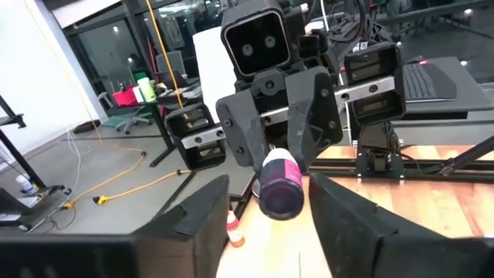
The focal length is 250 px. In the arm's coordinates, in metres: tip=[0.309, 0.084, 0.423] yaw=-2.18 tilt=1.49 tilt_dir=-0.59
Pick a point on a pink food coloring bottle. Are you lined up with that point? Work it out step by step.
Pink food coloring bottle: pixel (279, 185)
Going straight down, the gripper lands at: (272, 184)
Error right in the image ≈ 0.003 m
Error up in the image ≈ -0.009 m
Image right, in the arm's axes = (cos(yaw), sin(yaw)) = (cos(-2.18), sin(-2.18)) = (-0.572, -0.820)
Image up, in the arm's axes = (-sin(yaw), cos(yaw)) = (0.820, -0.572)
Move = error right * image right + error up * image up = 0.003 * (-0.572, -0.820) + (-0.009) * (0.820, -0.572) = (-0.009, 0.003) m
New position = tip + move = (0.309, 0.084) + (-0.009, 0.003) = (0.300, 0.087) m
Length of the move = sqrt((-0.009)^2 + 0.003^2) = 0.009 m
Lined up (within 0.02 m)? 0.009 < 0.02, so yes
